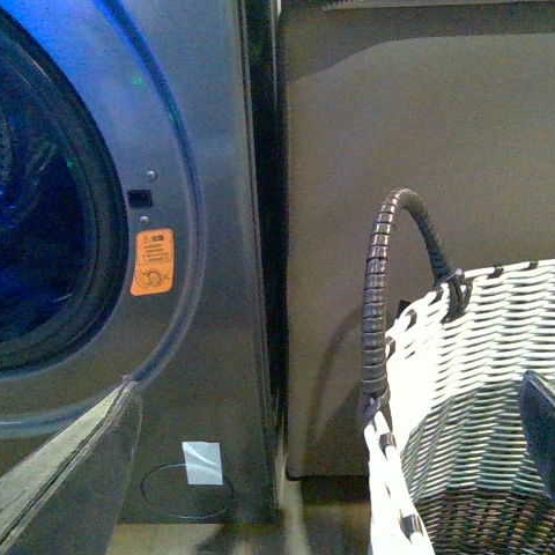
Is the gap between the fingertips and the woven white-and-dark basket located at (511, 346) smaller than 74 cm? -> Yes.
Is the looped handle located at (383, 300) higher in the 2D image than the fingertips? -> Yes.
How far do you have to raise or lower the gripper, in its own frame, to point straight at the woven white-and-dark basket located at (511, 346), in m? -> 0.165 m down.
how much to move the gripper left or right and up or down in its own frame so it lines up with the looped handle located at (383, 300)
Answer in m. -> 0.040 m right, then 0.045 m down.
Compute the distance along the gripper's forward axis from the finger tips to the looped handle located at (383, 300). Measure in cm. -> 10.7 cm.
